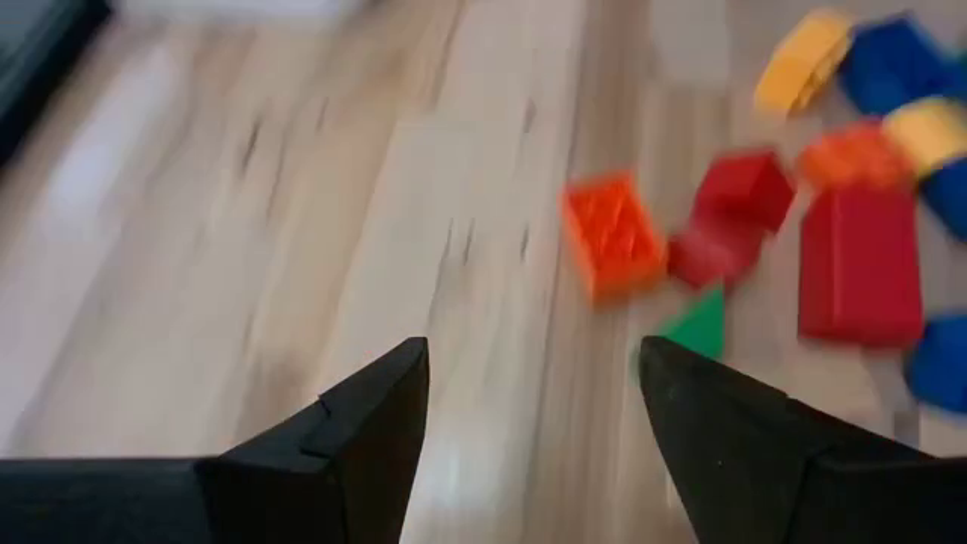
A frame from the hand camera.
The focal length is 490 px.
Is the orange studded brick at <615, 241>'s center x pixel coordinate greater than the blue block at <939, 361>'s?
=> No
If a wiper moved rightward across the whole photo, which would it pass later, the orange studded brick at <615, 241> or the blue block at <939, 361>?
=> The blue block
Is a small rightward camera yaw a good way to centre the smooth red block at <713, 250>?
=> Yes
Rotate the picture 90 degrees anticlockwise: which edge, top or bottom, is the smooth red block at <713, 250> now closer to?
=> Top
